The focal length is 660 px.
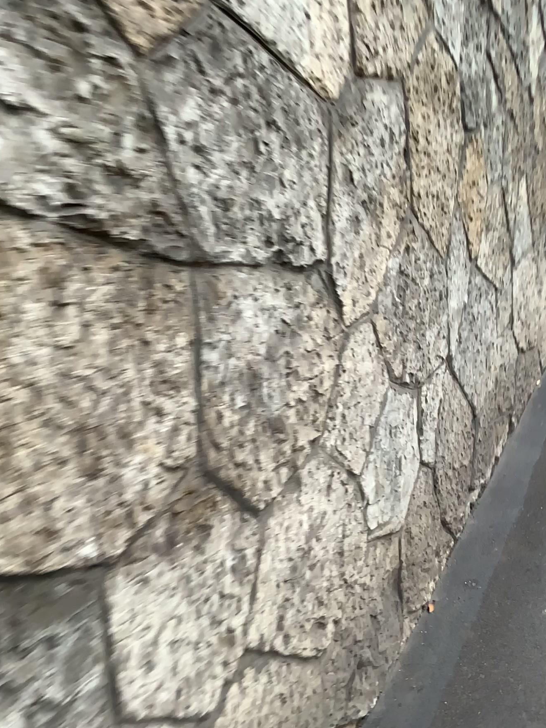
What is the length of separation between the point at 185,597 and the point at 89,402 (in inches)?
14.7

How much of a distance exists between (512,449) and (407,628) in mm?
1231

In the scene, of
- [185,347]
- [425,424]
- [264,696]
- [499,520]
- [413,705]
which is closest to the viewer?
[185,347]

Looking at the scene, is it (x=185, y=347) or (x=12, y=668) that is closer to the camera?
(x=12, y=668)

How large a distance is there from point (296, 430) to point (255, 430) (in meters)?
0.15

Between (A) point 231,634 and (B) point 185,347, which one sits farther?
(A) point 231,634

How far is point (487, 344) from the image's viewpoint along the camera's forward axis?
8.19ft

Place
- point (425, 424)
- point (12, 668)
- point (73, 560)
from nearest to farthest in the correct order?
point (12, 668) → point (73, 560) → point (425, 424)

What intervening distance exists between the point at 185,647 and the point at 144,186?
691 millimetres

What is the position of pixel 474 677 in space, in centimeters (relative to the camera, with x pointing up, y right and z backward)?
(-82, 53, -172)

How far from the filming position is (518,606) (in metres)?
1.95

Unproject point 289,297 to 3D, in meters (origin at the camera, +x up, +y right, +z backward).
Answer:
(0.13, 0.03, -1.25)

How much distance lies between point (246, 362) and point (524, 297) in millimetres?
2200

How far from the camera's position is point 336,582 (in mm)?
1473

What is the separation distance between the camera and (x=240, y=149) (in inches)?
42.7

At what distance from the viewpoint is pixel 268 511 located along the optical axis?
1205 mm

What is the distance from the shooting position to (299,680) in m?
1.35

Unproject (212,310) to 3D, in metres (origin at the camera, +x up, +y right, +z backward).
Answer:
(0.09, -0.10, -1.04)

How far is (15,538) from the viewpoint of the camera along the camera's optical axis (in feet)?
2.43

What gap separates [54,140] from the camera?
763mm

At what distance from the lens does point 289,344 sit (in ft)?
4.13

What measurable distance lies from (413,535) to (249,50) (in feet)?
4.52

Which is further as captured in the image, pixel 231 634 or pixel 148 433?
pixel 231 634
